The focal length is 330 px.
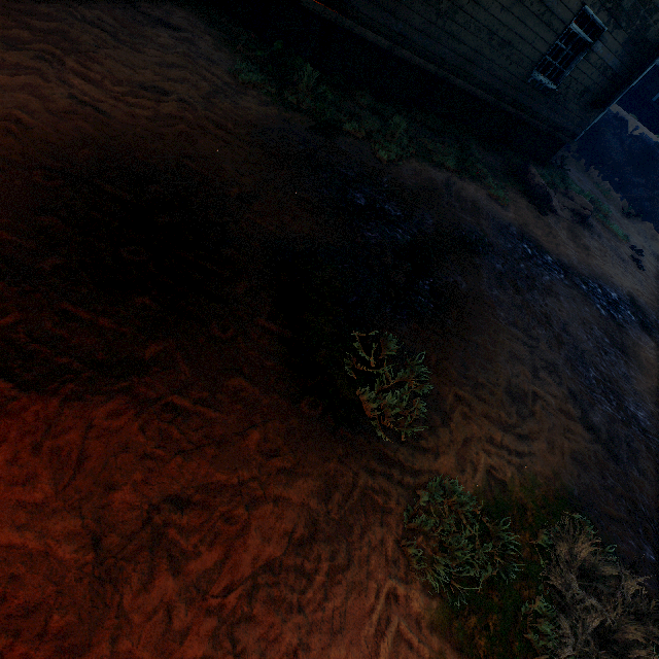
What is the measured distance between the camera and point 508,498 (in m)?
3.06

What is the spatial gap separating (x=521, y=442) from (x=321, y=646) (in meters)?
2.76

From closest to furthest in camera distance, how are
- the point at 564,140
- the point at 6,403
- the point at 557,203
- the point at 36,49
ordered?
1. the point at 6,403
2. the point at 36,49
3. the point at 557,203
4. the point at 564,140

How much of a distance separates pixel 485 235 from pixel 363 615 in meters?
6.27

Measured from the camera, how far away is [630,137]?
15.7m

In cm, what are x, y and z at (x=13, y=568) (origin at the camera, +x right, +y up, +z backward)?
(-151, -115, -158)

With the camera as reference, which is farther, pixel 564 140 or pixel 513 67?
pixel 564 140

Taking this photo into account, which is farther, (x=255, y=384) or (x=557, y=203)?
(x=557, y=203)

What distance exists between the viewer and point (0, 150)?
2.77 m

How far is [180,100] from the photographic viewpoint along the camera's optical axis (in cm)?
433

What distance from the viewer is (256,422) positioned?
2469 mm

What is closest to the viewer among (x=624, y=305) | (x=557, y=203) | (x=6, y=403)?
(x=6, y=403)

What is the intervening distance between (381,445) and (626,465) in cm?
355

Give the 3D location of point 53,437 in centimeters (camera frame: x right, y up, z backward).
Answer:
(-160, -62, -191)

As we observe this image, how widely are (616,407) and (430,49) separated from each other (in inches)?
327

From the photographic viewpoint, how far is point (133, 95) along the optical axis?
3961 mm

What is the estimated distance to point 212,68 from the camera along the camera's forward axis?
16.9 feet

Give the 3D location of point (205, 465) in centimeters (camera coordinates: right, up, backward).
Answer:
(-81, -90, -216)

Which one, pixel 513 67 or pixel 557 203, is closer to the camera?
pixel 513 67

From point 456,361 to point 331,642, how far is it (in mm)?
2851

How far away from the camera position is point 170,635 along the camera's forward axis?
1.69m

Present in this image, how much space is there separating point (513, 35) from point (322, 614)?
11628 mm

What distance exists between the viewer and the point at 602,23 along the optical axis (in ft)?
28.0
